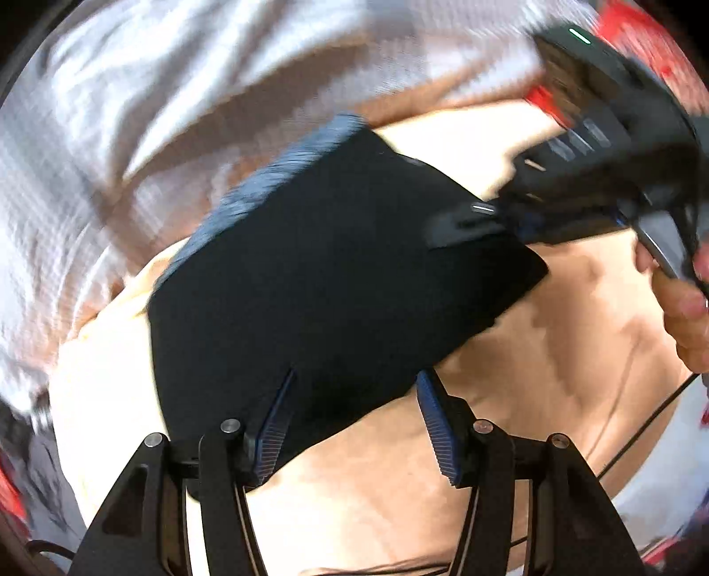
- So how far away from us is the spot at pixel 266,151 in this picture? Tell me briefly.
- It's 27.5 centimetres away.
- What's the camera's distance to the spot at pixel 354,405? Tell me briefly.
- Around 18.5 centimetres.
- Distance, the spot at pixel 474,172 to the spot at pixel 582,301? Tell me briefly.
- I get 16.7 centimetres.
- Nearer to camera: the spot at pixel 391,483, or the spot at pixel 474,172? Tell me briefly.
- I'd say the spot at pixel 391,483.
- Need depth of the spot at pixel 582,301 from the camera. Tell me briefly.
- Depth: 17.3 centimetres.
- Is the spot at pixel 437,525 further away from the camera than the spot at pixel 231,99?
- no
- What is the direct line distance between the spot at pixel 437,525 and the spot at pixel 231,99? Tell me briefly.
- About 41.9 centimetres.
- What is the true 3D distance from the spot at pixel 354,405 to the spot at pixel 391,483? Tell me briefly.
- ~6.5 centimetres
